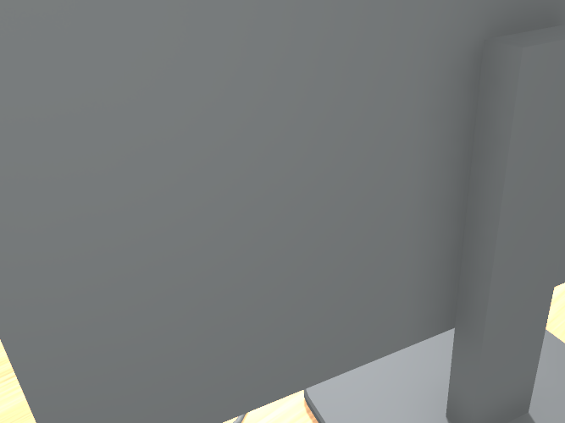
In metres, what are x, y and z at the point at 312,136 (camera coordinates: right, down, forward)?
(0.014, -0.035, 0.249)

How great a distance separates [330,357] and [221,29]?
0.646ft

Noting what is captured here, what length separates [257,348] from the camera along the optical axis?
0.29 m

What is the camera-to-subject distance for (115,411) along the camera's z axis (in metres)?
0.27

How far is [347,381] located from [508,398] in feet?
0.40

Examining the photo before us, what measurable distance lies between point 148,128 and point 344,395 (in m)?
0.29

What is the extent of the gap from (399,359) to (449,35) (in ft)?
0.93

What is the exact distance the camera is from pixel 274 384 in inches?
12.06

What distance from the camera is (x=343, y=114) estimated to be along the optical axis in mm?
251

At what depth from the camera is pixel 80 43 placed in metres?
0.19

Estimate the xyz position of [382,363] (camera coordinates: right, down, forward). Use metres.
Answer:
(0.083, 0.126, 0.444)

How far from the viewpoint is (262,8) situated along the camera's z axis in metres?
0.21

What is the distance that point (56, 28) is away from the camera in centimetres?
18.8

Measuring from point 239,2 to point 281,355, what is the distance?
0.19 meters

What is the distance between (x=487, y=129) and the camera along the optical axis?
0.28 meters

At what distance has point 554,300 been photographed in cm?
51.1

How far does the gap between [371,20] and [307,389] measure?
0.30 metres

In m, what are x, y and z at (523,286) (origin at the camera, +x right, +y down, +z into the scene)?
(0.145, 0.045, 0.321)
